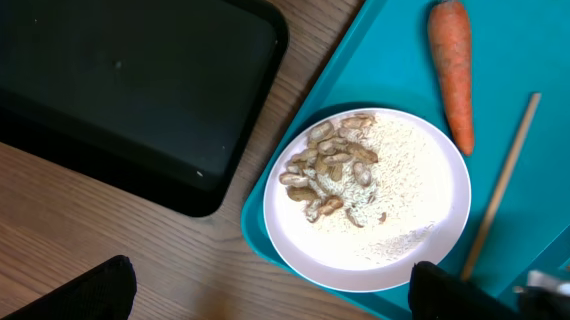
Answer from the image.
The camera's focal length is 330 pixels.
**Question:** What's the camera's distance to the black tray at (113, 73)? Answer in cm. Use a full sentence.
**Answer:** The estimated depth of the black tray at (113, 73) from the camera is 28.1 cm.

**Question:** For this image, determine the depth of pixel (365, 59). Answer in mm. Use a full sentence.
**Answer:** The camera is separated from pixel (365, 59) by 275 mm.

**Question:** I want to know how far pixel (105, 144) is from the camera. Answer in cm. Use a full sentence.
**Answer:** Relative to the camera, pixel (105, 144) sits at a depth of 30.2 cm.

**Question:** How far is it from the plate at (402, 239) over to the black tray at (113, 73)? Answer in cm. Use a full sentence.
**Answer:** Between the plate at (402, 239) and the black tray at (113, 73), the distance is 31.1 cm.

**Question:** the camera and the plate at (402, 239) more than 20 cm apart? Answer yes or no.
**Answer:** Yes

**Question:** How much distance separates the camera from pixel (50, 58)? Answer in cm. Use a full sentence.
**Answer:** From the lens, pixel (50, 58) is about 27.7 cm away.

